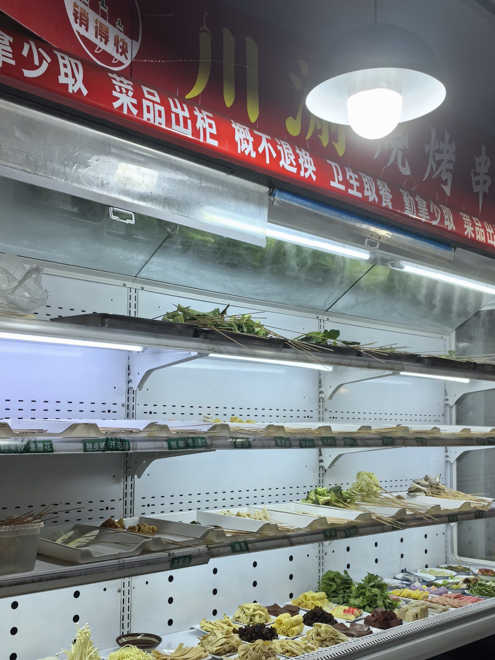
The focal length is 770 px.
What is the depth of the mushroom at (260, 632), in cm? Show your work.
Edge pixels: (237, 634), (276, 631)
Physical size ≈ 12.6 cm
Size in the image = √((276 − 237)² + (634 − 631)²) = 39 px
Distance from the camera = focal length × physical size ÷ size in the image = 770 × 12.6 ÷ 39 = 248.8 cm
